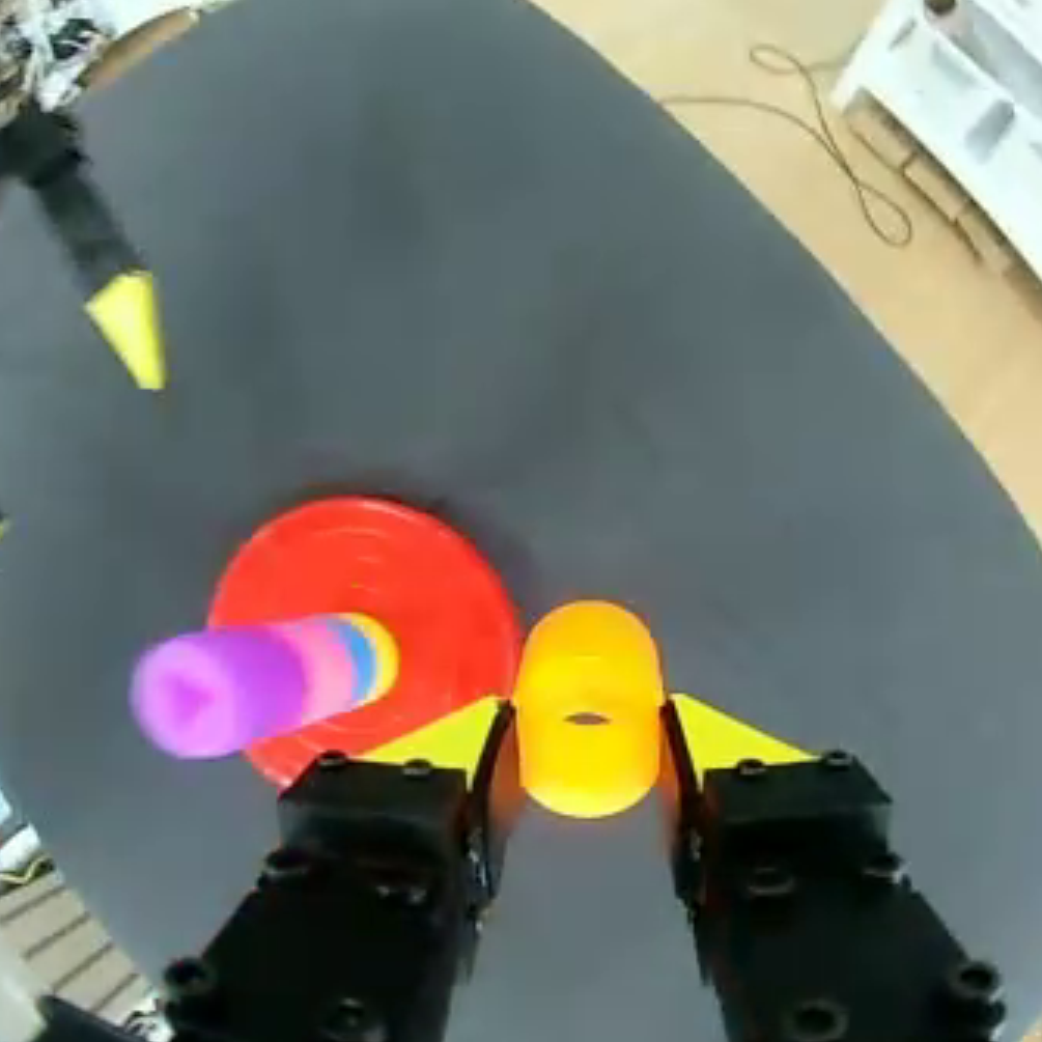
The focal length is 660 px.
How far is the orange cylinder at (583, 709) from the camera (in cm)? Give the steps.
True size ≈ 2.6 cm
Endpoints: (514, 709), (660, 709)
Size in pixels = 660 - 514 = 146 px
Depth = focal length * true size / size in pixels = 660 * 2.6 / 146 = 11.8 cm
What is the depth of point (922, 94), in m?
1.178
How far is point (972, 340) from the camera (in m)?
1.268
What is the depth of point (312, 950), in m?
0.051
